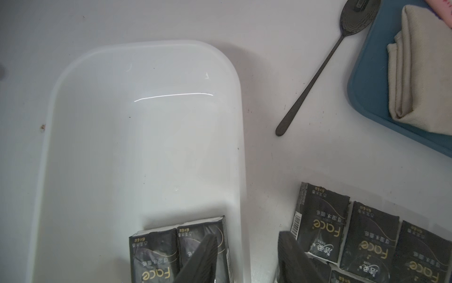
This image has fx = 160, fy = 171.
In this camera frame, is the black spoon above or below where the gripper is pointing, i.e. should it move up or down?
Up, in the image.
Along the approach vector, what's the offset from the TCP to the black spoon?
19.0 centimeters from the fingertips.
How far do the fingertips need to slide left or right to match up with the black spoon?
Something like 15.6 centimeters right.
